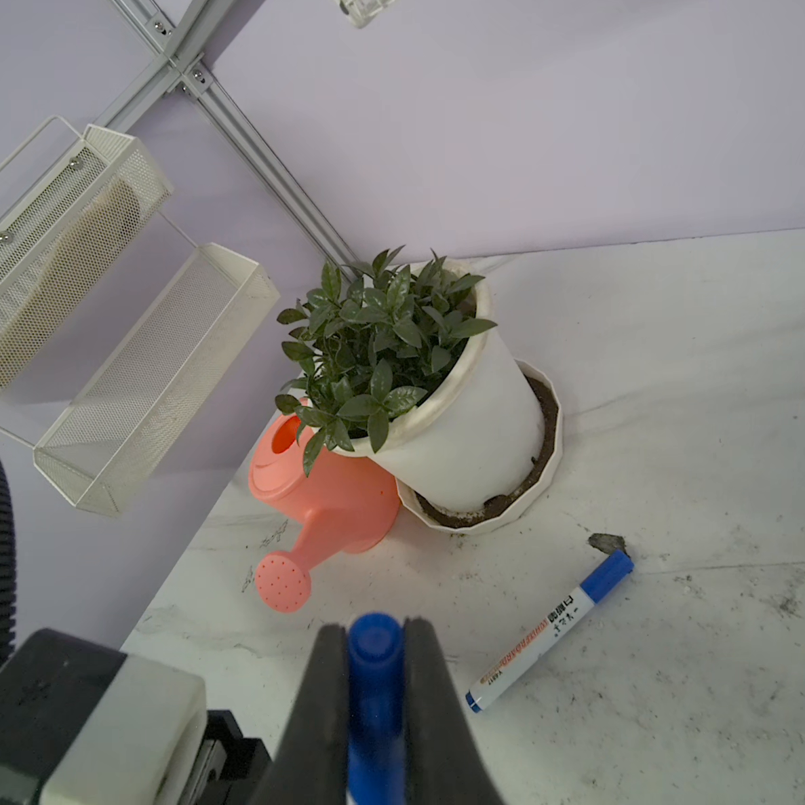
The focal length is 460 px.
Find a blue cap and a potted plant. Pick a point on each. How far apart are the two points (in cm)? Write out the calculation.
Blue cap: at (617, 565), depth ~ 29.0 cm
Potted plant: at (418, 424), depth ~ 28.3 cm
Difference in the image plane ~ 15.3 cm
Depth difference = 29.0 - 28.3 = 0.7 cm
Total distance = sqrt(difference in the image plane**2 + depth difference**2) = sqrt(15.3**2 + 0.7**2) = 15.3 cm
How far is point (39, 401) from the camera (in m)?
0.567
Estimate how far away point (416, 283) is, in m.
0.338
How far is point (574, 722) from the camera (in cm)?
27.0
